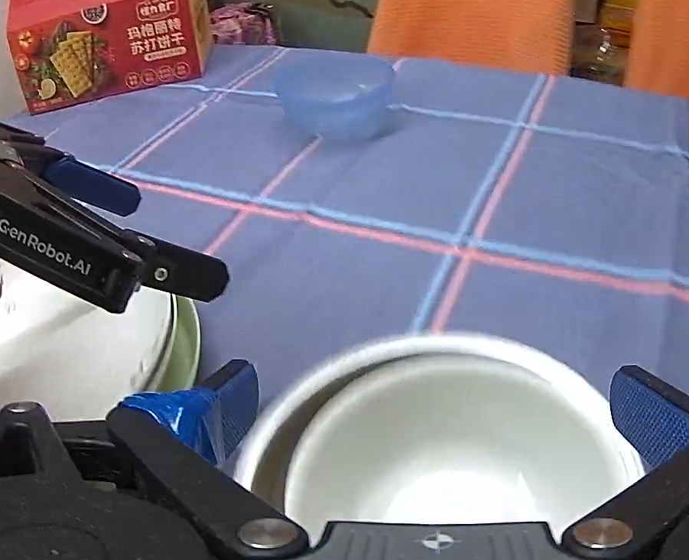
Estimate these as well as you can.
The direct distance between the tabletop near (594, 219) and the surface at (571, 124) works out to 13.2 centimeters.
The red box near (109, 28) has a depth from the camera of 54.6 centimeters.
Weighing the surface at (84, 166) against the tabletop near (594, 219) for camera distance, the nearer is the surface at (84, 166).
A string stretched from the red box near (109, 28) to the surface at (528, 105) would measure 44.8 centimeters.
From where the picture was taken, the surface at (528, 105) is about 46.8 centimeters away.
